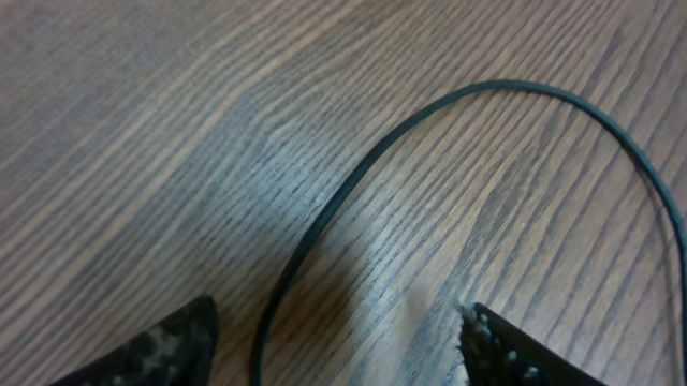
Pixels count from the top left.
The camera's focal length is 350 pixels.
viewer distance to the spot at pixel (193, 258): 126 millimeters.
distance from camera to the spot at pixel (521, 193): 145 millimeters.
the spot at pixel (459, 34) vs the spot at pixel (100, 140) depth delta: 26 millimeters.
the spot at pixel (663, 264) depth from viewpoint: 146 millimeters.
d(the spot at pixel (521, 193), the spot at pixel (632, 235)): 53 millimeters.
the spot at pixel (632, 235) range from camera: 147 millimeters.
